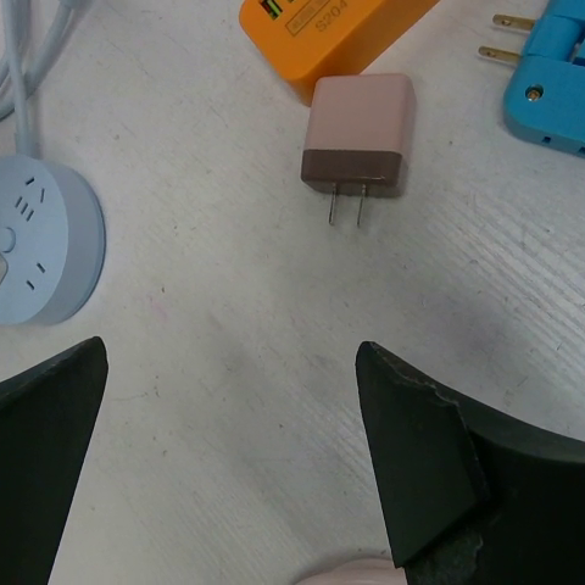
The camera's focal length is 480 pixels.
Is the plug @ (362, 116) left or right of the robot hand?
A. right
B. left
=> A
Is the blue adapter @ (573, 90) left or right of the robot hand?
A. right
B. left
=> A
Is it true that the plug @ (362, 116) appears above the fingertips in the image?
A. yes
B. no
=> A
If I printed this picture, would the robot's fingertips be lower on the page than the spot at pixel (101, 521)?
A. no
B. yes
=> A
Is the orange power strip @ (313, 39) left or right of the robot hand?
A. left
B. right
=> B
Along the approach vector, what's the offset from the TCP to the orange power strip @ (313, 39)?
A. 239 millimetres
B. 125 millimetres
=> B
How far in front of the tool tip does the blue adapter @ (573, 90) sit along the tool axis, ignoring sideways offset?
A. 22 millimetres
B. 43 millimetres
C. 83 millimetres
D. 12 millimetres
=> C
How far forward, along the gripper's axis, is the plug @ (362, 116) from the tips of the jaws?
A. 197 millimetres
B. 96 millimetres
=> B
